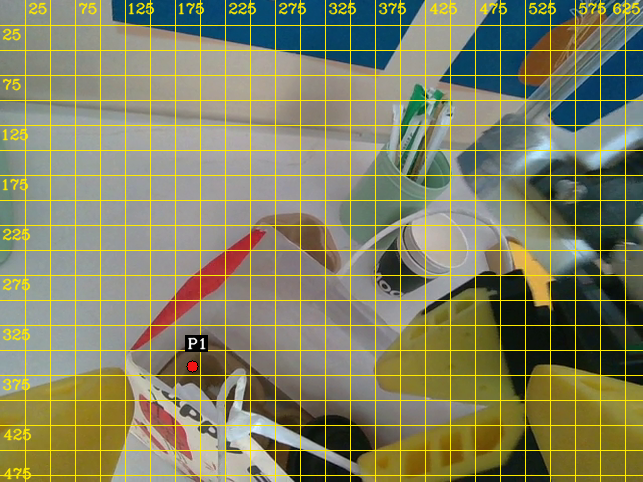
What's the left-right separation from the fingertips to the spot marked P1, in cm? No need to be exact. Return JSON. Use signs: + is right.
{"right_cm": -14}
